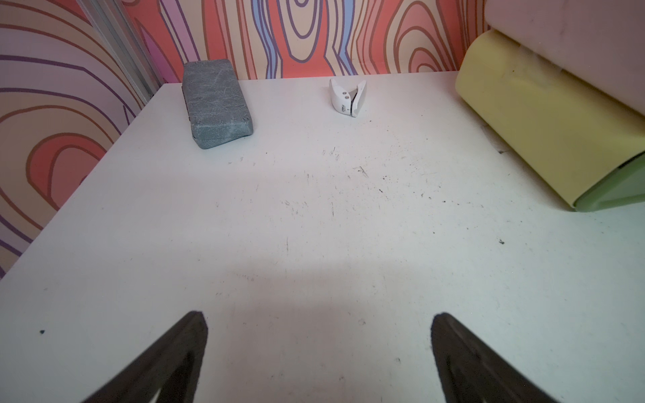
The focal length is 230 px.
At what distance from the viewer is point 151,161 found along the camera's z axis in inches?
10.32

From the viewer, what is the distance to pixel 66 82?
0.892 ft

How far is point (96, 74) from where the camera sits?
309 millimetres

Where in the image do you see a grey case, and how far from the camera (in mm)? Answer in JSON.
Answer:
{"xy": [217, 104], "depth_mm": 275}

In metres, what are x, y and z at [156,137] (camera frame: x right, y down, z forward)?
(-0.215, -0.072, 0.289)

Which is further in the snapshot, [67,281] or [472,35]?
[472,35]

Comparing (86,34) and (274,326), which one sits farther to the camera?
(86,34)

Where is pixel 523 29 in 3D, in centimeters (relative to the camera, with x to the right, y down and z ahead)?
(18.2, -14.3, 20.5)

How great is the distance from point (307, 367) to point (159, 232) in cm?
16.7

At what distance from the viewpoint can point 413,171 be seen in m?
0.239

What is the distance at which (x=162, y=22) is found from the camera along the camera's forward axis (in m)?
0.339

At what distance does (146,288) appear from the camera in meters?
0.174

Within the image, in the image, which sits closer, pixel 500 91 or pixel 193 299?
pixel 193 299

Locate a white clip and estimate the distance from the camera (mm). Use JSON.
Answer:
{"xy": [349, 97], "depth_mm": 289}

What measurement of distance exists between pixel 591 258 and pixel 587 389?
9.4cm

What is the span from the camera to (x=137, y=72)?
14.07 inches

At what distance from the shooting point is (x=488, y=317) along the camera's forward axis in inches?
6.11

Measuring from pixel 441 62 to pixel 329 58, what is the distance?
19.6cm

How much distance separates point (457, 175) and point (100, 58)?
0.486 meters
